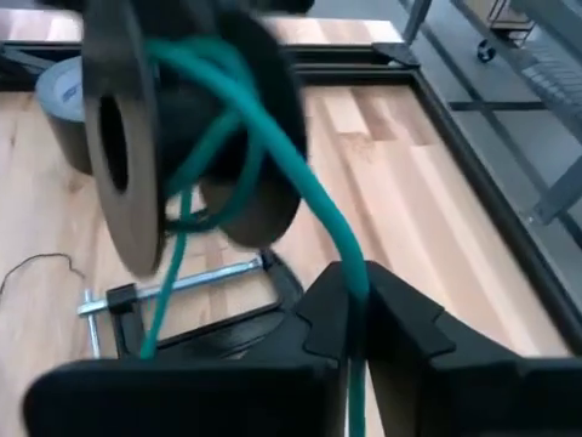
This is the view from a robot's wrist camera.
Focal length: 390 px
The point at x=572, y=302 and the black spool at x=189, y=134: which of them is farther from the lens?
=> point at x=572, y=302
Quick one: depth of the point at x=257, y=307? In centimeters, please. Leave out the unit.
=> 33.1
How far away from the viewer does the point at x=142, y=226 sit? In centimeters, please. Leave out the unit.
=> 9.1
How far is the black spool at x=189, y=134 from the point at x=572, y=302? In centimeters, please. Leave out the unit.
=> 41.7
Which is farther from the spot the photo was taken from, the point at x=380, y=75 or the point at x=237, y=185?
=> point at x=380, y=75
